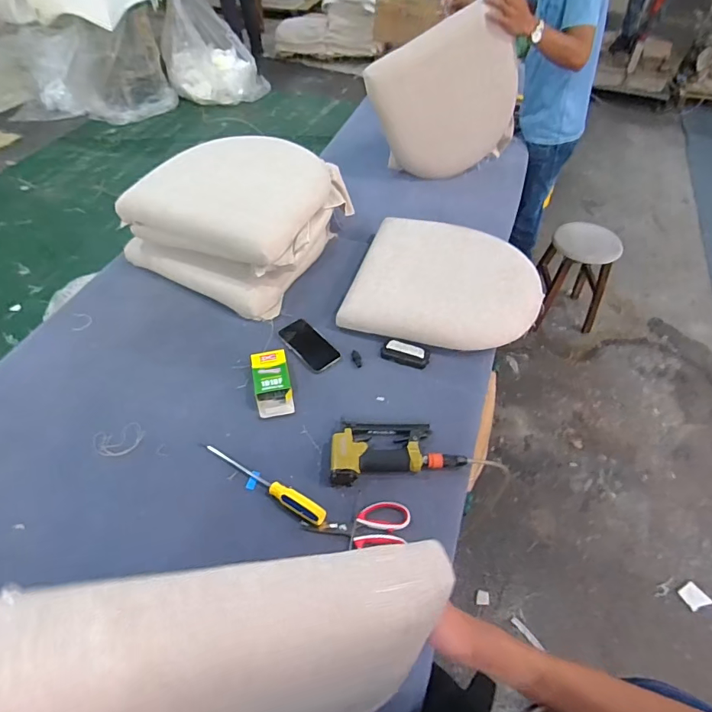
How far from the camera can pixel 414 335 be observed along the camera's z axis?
103.5cm

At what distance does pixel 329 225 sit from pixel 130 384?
0.733 meters

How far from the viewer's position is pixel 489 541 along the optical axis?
1.473m

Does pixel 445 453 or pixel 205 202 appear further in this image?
pixel 205 202

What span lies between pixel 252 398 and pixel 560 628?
1183 mm

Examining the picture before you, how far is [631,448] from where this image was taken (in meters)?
1.683

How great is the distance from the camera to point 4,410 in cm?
90.2

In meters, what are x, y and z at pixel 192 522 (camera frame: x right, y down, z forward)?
(-0.296, 0.301, 0.810)

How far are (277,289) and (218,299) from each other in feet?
0.509

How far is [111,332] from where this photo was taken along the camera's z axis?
107.2 centimetres

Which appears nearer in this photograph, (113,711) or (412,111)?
(113,711)

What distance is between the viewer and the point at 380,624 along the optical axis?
0.336m

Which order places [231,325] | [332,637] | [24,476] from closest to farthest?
[332,637] → [24,476] → [231,325]

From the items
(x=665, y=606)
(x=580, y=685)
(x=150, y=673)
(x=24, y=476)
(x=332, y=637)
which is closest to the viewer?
(x=150, y=673)

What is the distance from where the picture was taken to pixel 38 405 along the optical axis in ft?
3.000

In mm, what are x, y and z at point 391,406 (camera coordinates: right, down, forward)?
(74, 106, 948)

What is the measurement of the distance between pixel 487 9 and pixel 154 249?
1166 mm

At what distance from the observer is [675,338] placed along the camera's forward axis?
6.655 ft

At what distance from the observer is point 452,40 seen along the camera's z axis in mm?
1337

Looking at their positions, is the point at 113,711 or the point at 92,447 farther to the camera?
the point at 92,447

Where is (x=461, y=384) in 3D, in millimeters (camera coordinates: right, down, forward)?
(229, 63, 987)

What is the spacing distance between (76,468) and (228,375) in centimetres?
33.3

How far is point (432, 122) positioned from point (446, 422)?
3.540 feet
